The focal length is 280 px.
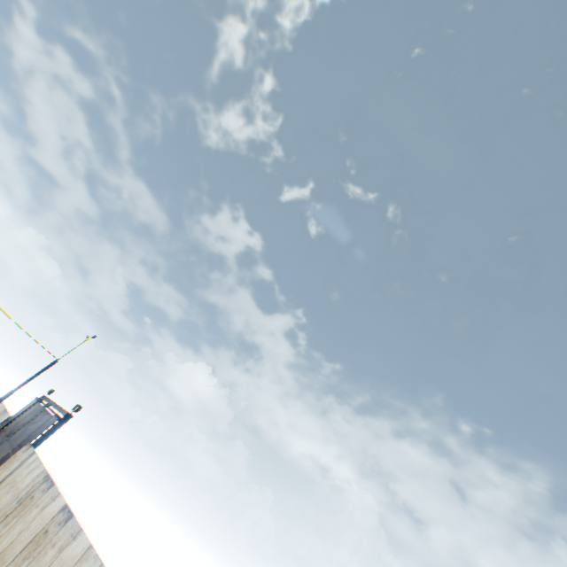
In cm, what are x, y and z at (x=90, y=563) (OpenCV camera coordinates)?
(-610, 885, 898)

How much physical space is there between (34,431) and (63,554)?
1593cm

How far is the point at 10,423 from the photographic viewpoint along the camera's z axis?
26.1 m

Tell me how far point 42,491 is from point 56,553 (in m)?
5.10

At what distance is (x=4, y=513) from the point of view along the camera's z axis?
1352 centimetres

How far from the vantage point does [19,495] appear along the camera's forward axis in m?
14.3

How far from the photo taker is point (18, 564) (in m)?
10.4

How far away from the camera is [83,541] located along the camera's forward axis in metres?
9.84

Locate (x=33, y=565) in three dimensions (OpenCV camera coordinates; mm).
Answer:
(-8814, 9938, 9984)

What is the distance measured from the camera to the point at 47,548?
1034cm

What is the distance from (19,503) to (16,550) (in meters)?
3.48

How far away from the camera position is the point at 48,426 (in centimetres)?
2036

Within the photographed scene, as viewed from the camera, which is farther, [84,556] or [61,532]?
[61,532]

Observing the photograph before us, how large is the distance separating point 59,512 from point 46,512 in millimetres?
1031

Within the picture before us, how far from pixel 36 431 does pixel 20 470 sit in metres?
5.10

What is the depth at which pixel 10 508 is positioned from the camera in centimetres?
1370

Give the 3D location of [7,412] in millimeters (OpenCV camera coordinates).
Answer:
(-27393, 12795, 28141)

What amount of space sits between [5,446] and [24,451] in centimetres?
505

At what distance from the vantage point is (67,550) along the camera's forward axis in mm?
9828
